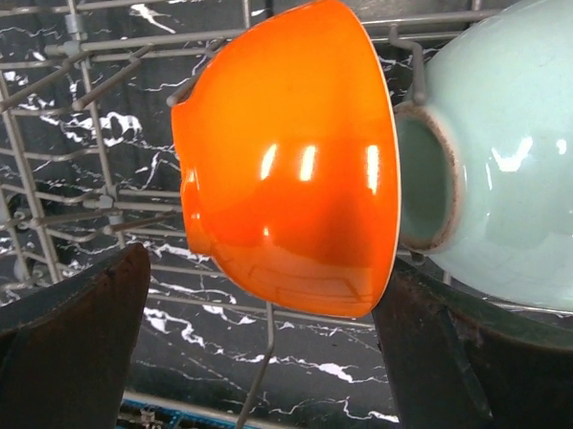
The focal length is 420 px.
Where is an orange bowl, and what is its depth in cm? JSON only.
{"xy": [283, 123], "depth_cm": 10.1}
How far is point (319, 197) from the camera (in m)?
0.10
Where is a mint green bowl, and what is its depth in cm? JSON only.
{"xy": [537, 142], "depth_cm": 11.5}
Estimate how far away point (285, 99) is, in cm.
10.2
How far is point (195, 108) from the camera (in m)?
0.12
